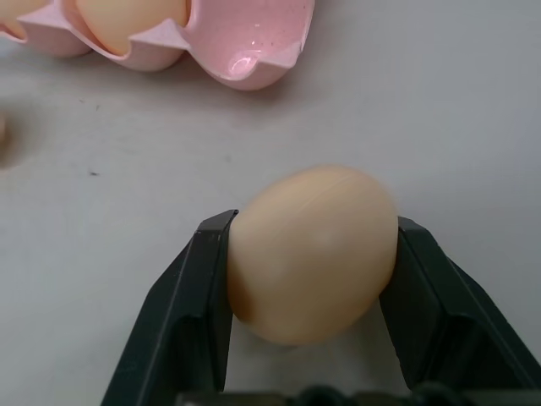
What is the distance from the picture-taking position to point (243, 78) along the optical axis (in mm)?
115

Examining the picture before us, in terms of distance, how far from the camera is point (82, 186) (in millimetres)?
117

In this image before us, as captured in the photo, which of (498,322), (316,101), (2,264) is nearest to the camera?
(498,322)

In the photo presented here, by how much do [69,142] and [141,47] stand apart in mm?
48

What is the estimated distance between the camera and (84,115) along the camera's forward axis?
0.440 ft

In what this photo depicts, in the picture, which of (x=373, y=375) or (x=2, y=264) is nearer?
(x=373, y=375)

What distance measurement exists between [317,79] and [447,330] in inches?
4.20

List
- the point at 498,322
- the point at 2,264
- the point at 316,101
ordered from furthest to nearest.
the point at 316,101
the point at 2,264
the point at 498,322

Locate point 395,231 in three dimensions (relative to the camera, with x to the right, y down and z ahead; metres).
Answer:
(0.029, 0.006, 0.079)

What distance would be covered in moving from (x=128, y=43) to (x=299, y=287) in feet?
0.334

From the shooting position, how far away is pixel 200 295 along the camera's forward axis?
0.065 meters

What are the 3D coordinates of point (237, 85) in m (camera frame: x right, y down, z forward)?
(-0.012, -0.043, 0.122)

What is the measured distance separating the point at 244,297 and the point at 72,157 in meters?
0.092

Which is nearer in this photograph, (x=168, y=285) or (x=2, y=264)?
(x=168, y=285)

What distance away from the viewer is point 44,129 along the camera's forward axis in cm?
13.2

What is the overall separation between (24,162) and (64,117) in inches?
0.94

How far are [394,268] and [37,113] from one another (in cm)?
14.8

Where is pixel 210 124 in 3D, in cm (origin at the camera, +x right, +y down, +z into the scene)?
(-2.3, -3.1, 12.8)

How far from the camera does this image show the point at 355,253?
73 millimetres

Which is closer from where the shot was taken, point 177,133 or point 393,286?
point 393,286

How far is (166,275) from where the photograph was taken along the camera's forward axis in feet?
0.232

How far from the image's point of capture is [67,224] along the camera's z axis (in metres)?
0.110

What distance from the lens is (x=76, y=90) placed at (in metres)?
0.141
